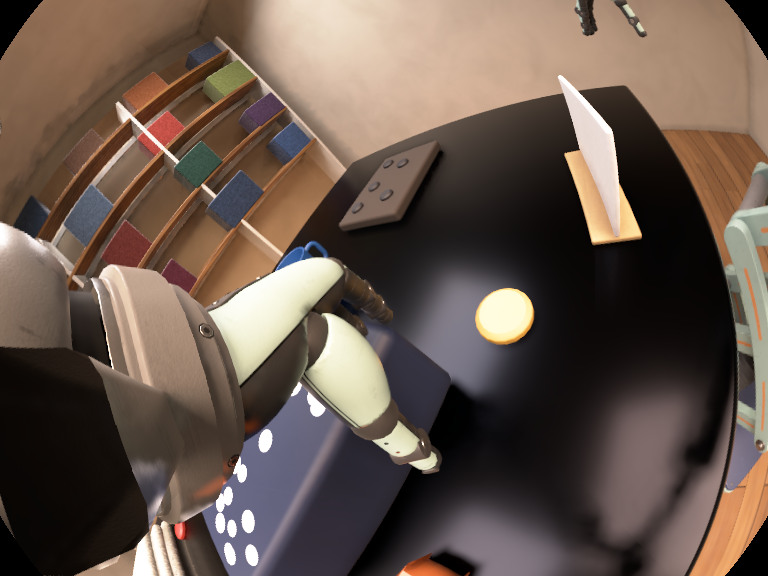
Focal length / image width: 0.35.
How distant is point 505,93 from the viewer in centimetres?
145.7

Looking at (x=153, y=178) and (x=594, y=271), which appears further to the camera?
(x=153, y=178)

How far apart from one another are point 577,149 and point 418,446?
521 mm

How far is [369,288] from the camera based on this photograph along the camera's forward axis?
178 mm

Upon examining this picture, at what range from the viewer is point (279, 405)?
0.066m

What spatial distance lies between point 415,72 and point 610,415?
229.3 centimetres

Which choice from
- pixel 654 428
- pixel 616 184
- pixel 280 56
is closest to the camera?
pixel 654 428

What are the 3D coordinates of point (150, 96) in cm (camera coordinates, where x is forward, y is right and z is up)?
(114.2, -183.3, 150.3)

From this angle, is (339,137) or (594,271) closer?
(594,271)

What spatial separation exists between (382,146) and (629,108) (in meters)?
2.437

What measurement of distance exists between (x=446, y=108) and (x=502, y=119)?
5.256 ft

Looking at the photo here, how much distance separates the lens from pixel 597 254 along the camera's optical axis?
0.811 feet

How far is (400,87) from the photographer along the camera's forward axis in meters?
1.778

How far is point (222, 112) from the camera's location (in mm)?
1891

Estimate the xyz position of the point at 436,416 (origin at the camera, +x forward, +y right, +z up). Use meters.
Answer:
(0.268, 0.057, -0.140)

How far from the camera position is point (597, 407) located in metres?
0.170

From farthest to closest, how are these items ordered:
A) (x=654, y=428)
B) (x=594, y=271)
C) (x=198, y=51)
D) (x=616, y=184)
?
(x=198, y=51), (x=594, y=271), (x=616, y=184), (x=654, y=428)

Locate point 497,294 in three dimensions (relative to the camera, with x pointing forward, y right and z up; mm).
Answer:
(295, 132, -8)

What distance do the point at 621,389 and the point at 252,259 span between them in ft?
8.540

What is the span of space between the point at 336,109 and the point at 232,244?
5.352 feet

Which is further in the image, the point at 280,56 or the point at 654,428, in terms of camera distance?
the point at 280,56

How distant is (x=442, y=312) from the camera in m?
0.349

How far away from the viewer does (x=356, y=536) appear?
0.186m
